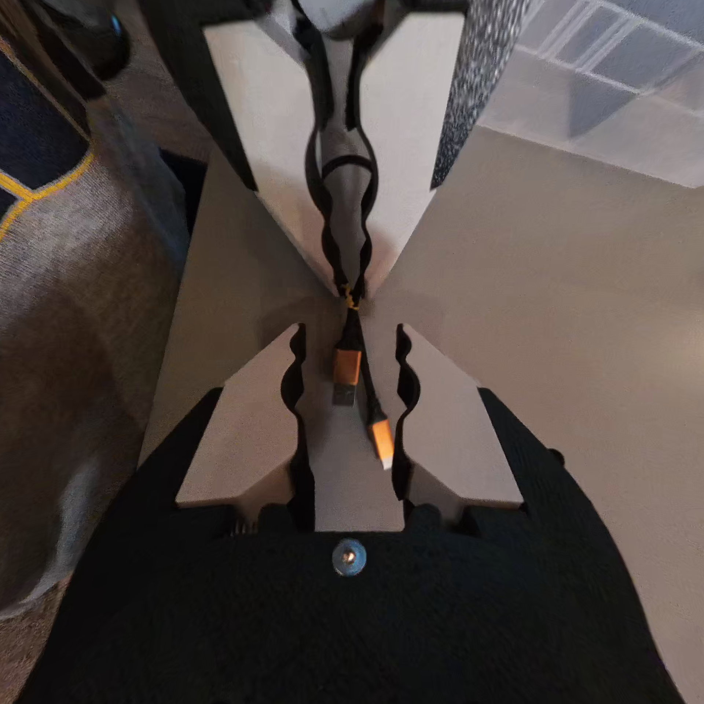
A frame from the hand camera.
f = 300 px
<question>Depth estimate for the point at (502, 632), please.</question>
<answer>~4.2 cm</answer>
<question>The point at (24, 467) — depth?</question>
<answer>~13.7 cm</answer>
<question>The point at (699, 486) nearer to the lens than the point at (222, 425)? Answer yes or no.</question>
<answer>no</answer>
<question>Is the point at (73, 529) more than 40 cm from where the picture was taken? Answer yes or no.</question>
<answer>no</answer>
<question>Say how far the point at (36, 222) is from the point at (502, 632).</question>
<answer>~19.3 cm</answer>
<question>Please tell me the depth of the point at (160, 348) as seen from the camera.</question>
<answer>~19.8 cm</answer>
